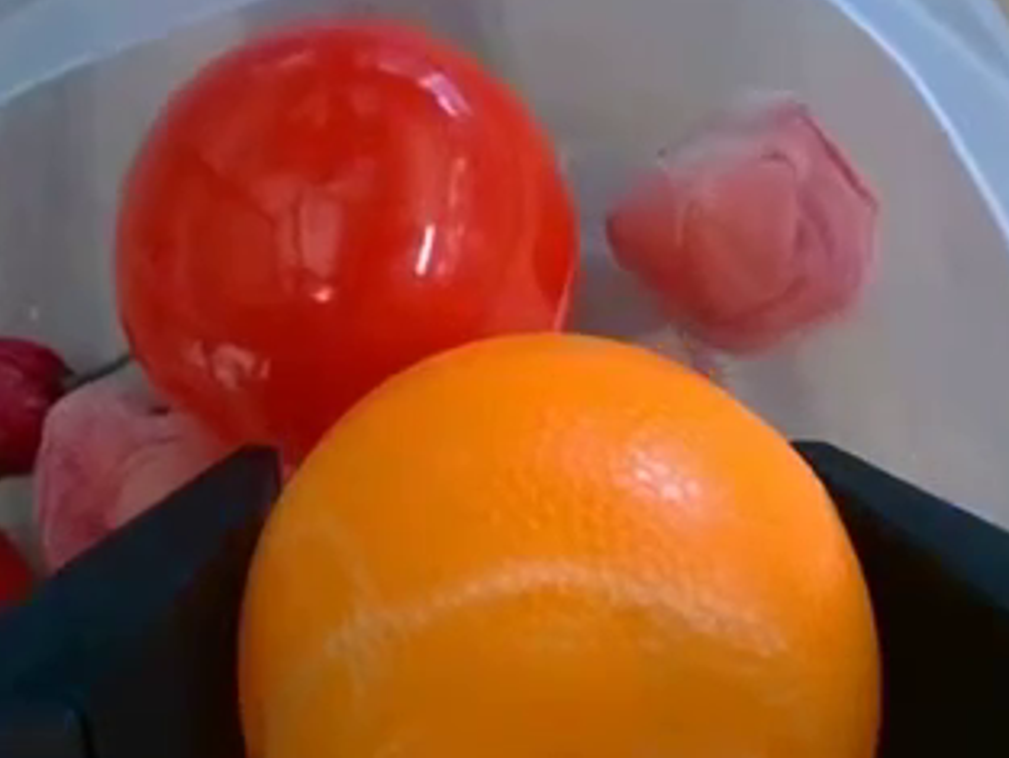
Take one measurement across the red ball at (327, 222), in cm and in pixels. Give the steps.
Physical size ≈ 5.0 cm
Edges: (122, 328), (533, 117)
Apparent size = √((533 - 122)² + (328 - 117)²) = 462 px
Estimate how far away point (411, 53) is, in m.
0.111
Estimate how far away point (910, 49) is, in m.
0.144
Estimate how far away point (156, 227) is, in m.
0.110
